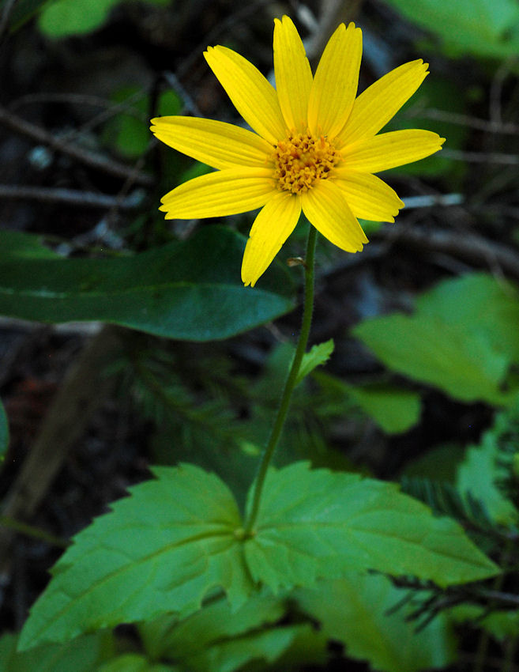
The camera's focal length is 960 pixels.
Distance, the yellow flower near column 298, row 145 to the broad green leaf near column 353, row 531?
Best guess: 3.4 inches.
How wide must the gripper open to fit around the yellow disc floret near column 302, row 161?
0.5 inches
Edge to edge, how wide is the yellow petal near column 212, row 141?
0.3 inches, roughly.
I'd like the real length of the yellow petal near column 212, row 141, please.
I make the yellow petal near column 212, row 141 about 0.9 inches.
Does a 4.3 inches opening suffice to grasp the yellow flower near column 298, row 145 across its width?
Yes.
I want to know how far the broad green leaf near column 353, row 531 is from the camera.
The camera is 8.4 inches from the broad green leaf near column 353, row 531.
